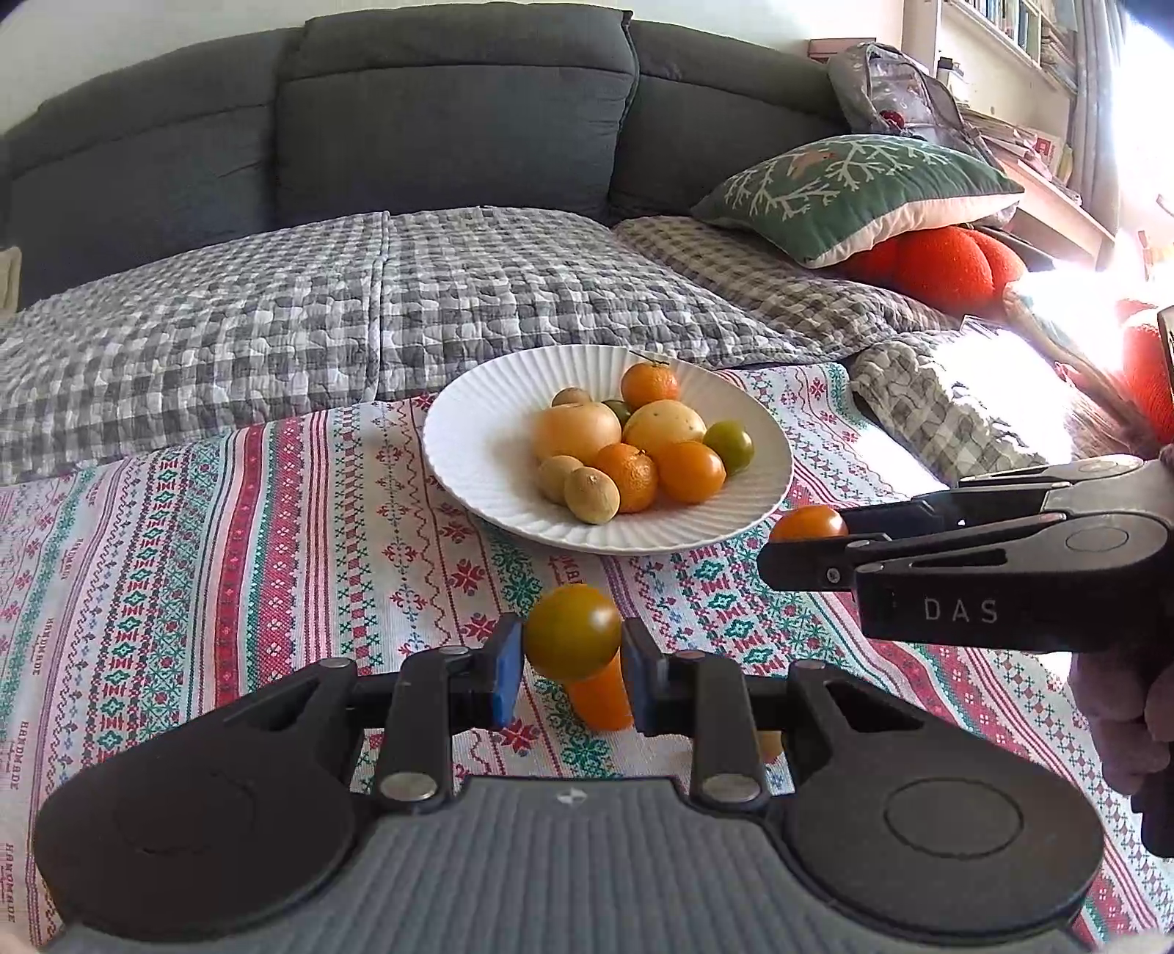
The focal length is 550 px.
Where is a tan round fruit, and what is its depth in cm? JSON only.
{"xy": [593, 494], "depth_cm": 26.2}
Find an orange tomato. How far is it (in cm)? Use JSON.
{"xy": [690, 468], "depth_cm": 28.1}
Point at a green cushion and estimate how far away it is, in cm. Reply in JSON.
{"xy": [825, 200], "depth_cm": 50.0}
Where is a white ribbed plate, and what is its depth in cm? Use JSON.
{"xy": [478, 422], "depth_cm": 32.6}
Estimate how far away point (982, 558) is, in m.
0.102
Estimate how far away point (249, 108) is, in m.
0.612
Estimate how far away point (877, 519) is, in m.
0.191
